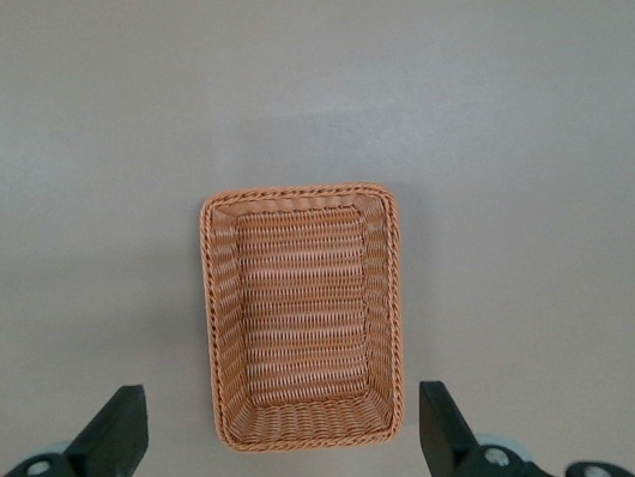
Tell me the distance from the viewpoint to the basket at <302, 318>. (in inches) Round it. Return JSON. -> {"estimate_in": 25}
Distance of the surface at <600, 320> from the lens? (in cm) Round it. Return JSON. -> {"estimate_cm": 66}
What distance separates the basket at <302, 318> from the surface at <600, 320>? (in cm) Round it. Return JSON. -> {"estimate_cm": 42}
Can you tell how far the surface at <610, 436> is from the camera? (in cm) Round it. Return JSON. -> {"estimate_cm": 68}
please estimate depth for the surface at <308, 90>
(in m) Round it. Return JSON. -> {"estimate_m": 0.61}
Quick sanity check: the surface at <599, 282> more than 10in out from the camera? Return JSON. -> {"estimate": true}
